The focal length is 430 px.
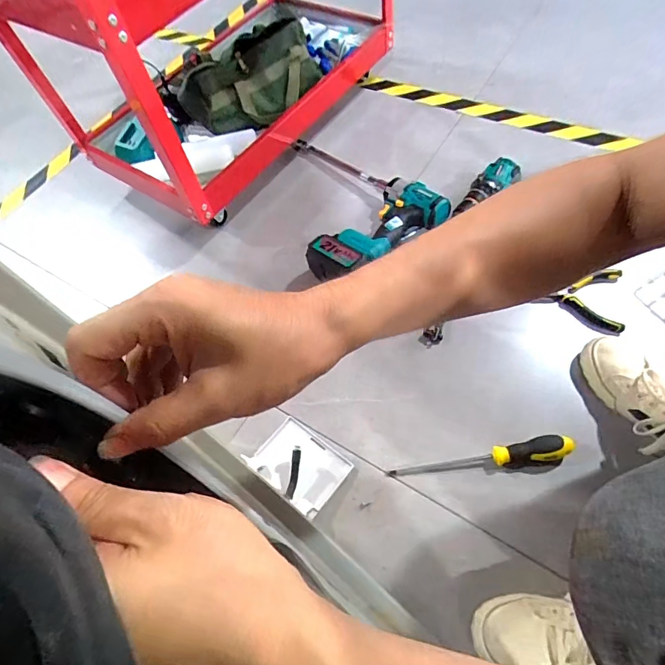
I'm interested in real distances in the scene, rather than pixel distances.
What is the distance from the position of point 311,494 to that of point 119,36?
578 millimetres

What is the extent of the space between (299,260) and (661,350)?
56.3cm

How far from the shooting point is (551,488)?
0.54 m

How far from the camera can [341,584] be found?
0.35m

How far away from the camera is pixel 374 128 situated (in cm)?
75.3

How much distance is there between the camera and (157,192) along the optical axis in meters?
0.73

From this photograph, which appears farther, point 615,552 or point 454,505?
point 454,505

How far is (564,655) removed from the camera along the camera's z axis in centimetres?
42.5

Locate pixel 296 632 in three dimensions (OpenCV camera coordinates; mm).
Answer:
(-13, 108, 156)

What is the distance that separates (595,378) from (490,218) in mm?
428

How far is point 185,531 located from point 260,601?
0.04 meters

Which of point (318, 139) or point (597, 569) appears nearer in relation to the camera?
point (597, 569)

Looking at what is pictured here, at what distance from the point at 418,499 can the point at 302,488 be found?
0.15 m

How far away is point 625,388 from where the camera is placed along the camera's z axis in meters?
0.54

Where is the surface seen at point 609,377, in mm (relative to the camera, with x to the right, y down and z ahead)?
(352, 58, 551)

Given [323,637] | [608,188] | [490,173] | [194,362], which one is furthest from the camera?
[490,173]

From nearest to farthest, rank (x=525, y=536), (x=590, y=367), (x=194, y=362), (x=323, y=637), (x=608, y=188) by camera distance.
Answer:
(x=323, y=637) < (x=194, y=362) < (x=608, y=188) < (x=525, y=536) < (x=590, y=367)

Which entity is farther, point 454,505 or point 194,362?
point 454,505

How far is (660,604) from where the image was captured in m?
0.17

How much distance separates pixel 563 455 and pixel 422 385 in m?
0.20

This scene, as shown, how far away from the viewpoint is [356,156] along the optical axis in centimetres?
83.3

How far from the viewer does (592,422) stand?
553 mm

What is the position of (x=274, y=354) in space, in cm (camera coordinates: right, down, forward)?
(-2.5, 1.0, 18.9)
